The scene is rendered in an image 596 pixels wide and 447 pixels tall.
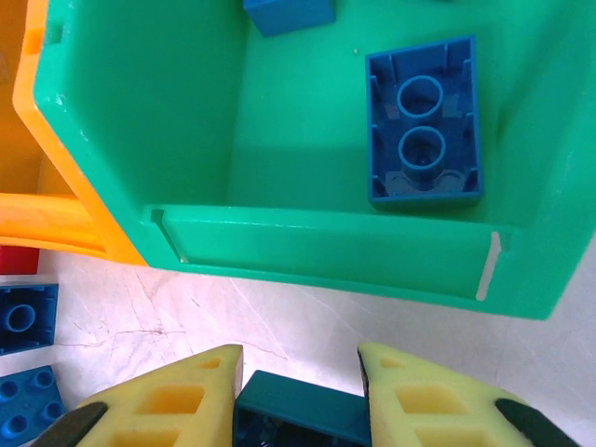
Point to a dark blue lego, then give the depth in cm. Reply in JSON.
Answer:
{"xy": [303, 416], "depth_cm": 7.9}

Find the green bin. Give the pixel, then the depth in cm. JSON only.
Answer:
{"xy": [307, 247], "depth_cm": 9.9}

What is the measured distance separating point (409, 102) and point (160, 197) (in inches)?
3.32

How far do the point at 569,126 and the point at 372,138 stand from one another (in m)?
0.058

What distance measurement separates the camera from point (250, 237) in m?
0.103

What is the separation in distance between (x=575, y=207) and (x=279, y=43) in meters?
0.125

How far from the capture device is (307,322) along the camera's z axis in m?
0.140

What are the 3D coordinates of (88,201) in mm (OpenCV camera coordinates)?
(-63, -7, 111)

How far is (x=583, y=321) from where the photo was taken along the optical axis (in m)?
0.109

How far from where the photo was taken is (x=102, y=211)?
11.3 centimetres

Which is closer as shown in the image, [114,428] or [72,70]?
[114,428]

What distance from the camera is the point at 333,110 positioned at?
0.141 metres

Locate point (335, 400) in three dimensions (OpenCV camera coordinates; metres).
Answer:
(0.010, 0.040, 0.084)

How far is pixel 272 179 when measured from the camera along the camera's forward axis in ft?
0.484

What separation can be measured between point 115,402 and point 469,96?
0.380 ft

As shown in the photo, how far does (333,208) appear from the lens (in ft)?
0.450

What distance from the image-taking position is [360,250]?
3.70 inches

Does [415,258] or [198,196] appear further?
[198,196]
